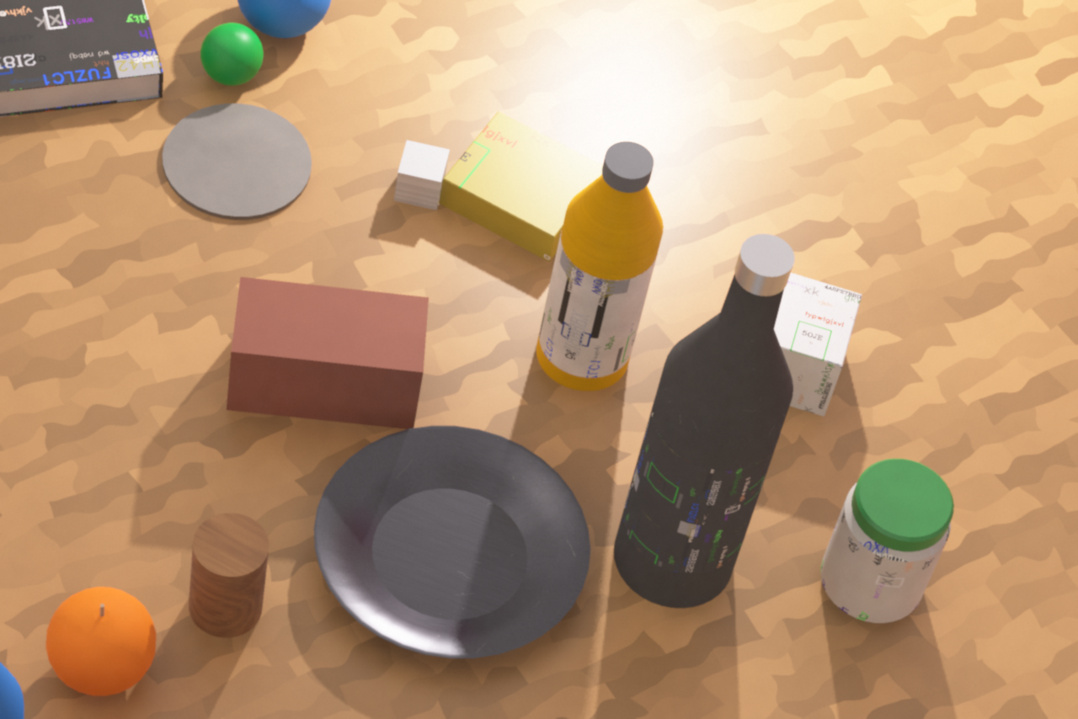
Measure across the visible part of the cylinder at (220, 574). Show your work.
Actual span: about 4.3 cm
Edge pixels: (190, 571), (264, 579)
Apparent span = sqrt((264 - 190)^2 + (579 - 571)^2) = 74 px
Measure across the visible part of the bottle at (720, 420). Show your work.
Actual span: about 7.5 cm
Edge pixels: (655, 399), (778, 440)
Apparent span = sqrt((778 - 655)^2 + (440 - 399)^2) = 130 px
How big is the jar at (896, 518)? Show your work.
Actual span: about 10.7 cm
Edge pixels: (855, 616), (920, 464)
Apparent span = sqrt((920 - 855)^2 + (616 - 464)^2) = 165 px
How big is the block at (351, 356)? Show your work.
Actual span: about 11.8 cm
Edge pixels: (232, 343), (422, 364)
Apparent span = sqrt((422 - 232)^2 + (364 - 343)^2) = 191 px
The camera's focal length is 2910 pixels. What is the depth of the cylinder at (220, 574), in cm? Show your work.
Depth = focal length * actual span / apparent span = 2910 * 4.3 / 74 = 169.1 cm
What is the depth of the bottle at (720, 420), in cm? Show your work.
Depth = focal length * actual span / apparent span = 2910 * 7.5 / 130 = 167.9 cm
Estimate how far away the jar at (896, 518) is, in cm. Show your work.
Depth = focal length * actual span / apparent span = 2910 * 10.7 / 165 = 188.7 cm
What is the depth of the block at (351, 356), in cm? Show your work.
Depth = focal length * actual span / apparent span = 2910 * 11.8 / 191 = 179.8 cm
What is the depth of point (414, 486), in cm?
181.8
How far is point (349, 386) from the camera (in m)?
1.82
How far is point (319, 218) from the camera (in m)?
1.95
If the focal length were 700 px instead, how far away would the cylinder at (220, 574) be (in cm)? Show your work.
Depth = focal length * actual span / apparent span = 700 * 4.3 / 74 = 40.7 cm
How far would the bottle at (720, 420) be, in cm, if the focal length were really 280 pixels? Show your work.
Depth = focal length * actual span / apparent span = 280 * 7.5 / 130 = 16.2 cm
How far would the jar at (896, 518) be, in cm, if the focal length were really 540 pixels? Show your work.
Depth = focal length * actual span / apparent span = 540 * 10.7 / 165 = 35.0 cm
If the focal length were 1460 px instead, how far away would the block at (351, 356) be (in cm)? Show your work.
Depth = focal length * actual span / apparent span = 1460 * 11.8 / 191 = 90.2 cm
